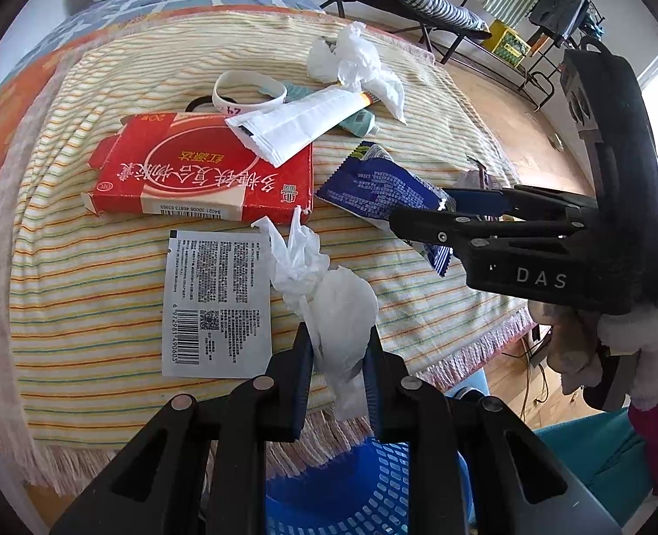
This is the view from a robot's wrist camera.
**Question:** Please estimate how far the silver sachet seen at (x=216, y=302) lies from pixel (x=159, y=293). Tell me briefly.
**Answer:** Around 0.034 metres, point to point.

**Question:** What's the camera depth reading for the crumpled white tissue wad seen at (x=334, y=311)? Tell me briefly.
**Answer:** Looks like 0.107 metres.

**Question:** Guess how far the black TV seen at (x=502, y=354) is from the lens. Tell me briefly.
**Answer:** This photo doesn't show any black TV.

